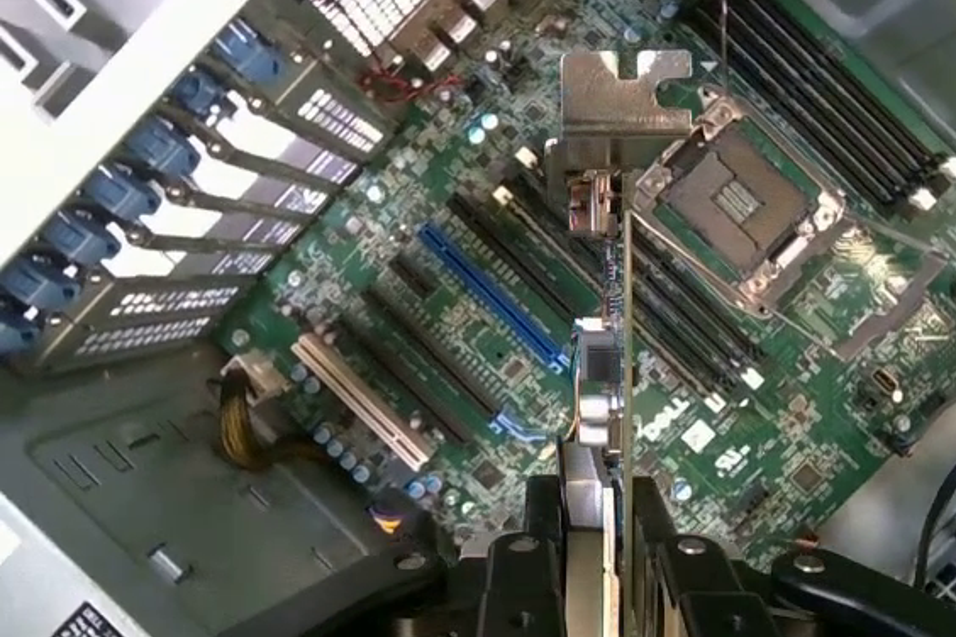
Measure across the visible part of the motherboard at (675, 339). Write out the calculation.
Actual size ≈ 29.0 cm
Edge pixels: (415, 97), (847, 498)
Size in the image = √((847 - 415)² + (498 - 97)²) = 589 px
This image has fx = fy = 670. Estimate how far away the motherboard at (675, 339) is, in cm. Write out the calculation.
Distance from the camera = focal length · actual size / size in the image = 670 · 29.0 / 589 = 33.0 cm
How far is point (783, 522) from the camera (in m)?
0.327
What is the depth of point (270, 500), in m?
0.283
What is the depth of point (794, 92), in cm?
31.5
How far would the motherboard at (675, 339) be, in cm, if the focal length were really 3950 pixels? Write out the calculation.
Distance from the camera = focal length · actual size / size in the image = 3950 · 29.0 / 589 = 194.5 cm
